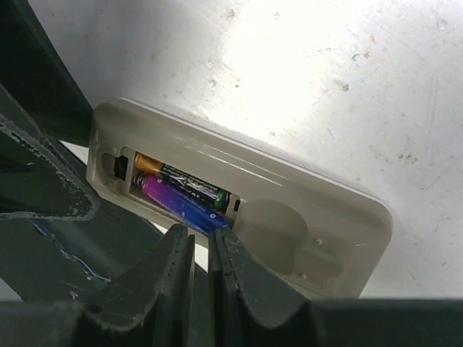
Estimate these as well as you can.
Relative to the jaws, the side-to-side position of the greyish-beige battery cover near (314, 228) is 42mm right.
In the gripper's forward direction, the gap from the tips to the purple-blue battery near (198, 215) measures 14mm.
